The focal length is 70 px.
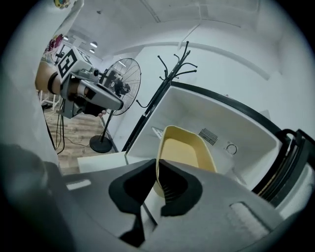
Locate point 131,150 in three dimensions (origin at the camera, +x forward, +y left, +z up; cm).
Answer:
(36.3, 13.4, -14.1)

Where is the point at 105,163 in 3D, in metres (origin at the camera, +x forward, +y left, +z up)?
(0.302, 0.263, -0.203)

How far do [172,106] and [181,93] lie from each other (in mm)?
89

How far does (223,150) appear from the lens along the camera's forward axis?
24.9 centimetres

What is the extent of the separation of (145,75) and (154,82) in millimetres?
280

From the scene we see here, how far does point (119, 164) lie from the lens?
350mm

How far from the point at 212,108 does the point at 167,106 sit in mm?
185

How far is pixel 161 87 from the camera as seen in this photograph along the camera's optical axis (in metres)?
0.604

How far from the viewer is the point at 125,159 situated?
1.230ft

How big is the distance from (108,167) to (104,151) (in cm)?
103.8

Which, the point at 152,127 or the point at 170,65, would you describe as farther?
the point at 170,65

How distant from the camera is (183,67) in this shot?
75.2 cm

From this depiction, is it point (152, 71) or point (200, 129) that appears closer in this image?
point (200, 129)

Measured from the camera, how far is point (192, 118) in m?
0.392

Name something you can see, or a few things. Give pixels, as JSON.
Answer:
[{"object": "tray", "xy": [184, 150]}]

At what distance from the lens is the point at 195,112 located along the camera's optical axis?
1.140 ft

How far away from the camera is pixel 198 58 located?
66.8 cm
